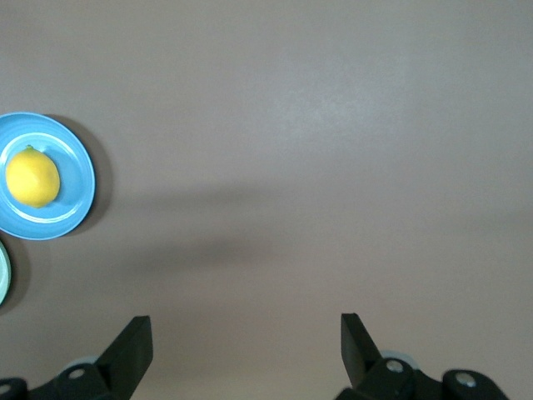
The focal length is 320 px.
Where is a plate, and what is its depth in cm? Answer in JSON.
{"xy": [80, 178], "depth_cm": 50.9}
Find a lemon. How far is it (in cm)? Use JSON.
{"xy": [32, 177], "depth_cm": 46.0}
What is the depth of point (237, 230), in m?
0.530
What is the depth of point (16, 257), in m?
0.543
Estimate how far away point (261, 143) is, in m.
0.505
